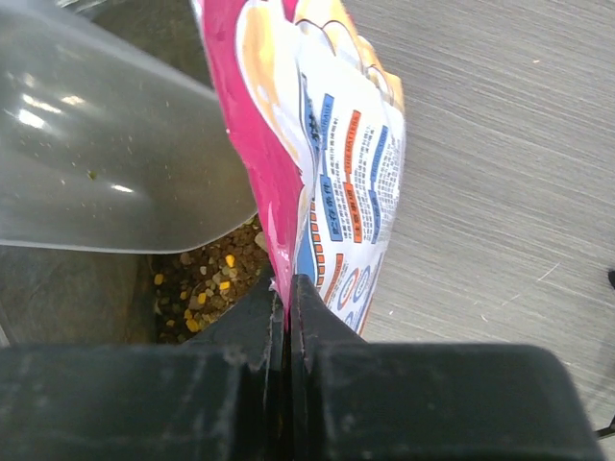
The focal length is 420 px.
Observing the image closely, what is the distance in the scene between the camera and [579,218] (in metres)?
0.43

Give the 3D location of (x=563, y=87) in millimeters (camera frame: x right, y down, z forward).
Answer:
(261, -146, 427)

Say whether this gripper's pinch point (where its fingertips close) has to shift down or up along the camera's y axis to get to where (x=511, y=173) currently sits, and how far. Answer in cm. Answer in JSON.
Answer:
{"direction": "up", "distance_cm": 7.6}

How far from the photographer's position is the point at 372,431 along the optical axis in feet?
0.10

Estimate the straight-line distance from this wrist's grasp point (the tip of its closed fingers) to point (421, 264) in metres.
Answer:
0.31

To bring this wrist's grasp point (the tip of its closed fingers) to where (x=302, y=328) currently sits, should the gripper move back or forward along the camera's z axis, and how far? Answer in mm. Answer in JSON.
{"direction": "back", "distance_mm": 57}

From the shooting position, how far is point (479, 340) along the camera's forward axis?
1.421 feet

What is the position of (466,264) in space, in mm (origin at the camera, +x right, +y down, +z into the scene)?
(164, 35, 431)

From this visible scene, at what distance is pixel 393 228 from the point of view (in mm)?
430

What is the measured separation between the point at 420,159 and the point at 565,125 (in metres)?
0.15

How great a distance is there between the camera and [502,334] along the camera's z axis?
43.3 centimetres

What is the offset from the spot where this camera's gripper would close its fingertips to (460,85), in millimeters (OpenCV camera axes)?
(163, -165, 277)

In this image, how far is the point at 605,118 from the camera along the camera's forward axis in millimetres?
428

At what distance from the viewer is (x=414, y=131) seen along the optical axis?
42.7cm

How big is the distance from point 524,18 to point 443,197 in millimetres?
199

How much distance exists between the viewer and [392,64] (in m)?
0.42

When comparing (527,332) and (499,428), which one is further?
(527,332)

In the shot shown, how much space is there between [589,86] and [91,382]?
1.717 feet

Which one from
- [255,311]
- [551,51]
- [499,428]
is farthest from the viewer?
[551,51]

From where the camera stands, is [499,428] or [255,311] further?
[255,311]

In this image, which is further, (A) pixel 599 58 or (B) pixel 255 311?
(A) pixel 599 58

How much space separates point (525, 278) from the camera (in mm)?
432

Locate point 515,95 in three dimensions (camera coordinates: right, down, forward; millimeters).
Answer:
(212, -138, 427)

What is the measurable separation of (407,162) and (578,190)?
17.7 centimetres

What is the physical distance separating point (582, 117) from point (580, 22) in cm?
9.6

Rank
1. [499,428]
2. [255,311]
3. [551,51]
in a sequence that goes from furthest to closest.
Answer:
[551,51] → [255,311] → [499,428]

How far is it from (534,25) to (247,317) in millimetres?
469
